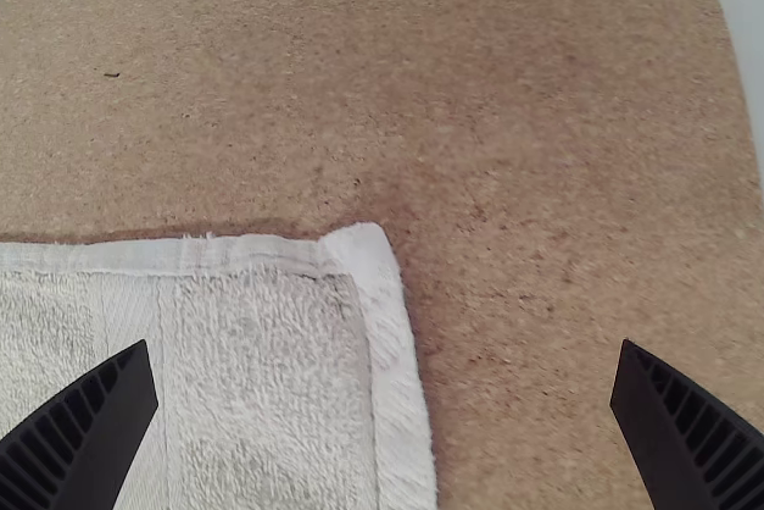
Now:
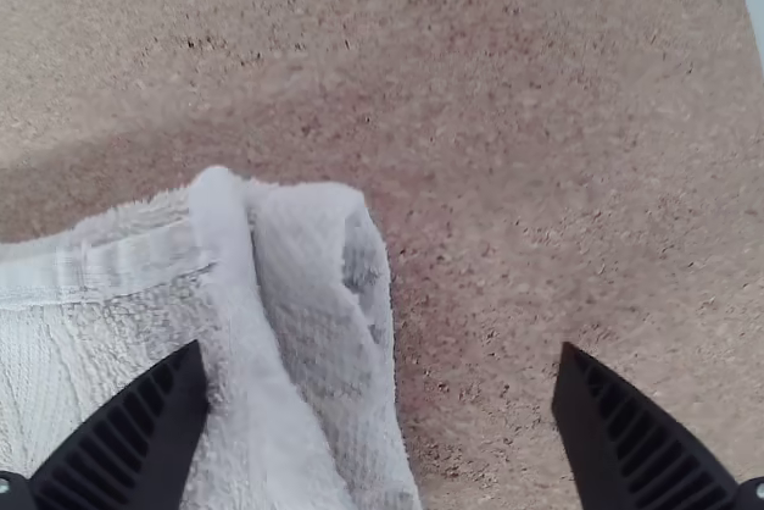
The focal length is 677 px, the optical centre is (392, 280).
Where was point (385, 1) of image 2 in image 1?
[444, 361]
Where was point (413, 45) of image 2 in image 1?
[467, 407]
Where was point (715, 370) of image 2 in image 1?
out of view
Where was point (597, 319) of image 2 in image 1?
out of view
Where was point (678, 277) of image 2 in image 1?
out of view
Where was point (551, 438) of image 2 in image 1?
out of view
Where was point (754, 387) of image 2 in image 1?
out of view
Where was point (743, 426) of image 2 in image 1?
out of view
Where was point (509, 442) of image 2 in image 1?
out of view
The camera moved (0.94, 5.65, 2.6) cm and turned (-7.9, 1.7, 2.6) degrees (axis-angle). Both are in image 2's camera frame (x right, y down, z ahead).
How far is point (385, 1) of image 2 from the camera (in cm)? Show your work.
In image 1: (444, 361)
Lens distortion: too large to triangulate
Depth ~ 13.3 cm
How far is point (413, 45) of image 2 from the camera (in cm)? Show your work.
In image 1: (467, 407)
Lens distortion: too large to triangulate
Depth ~ 13.3 cm
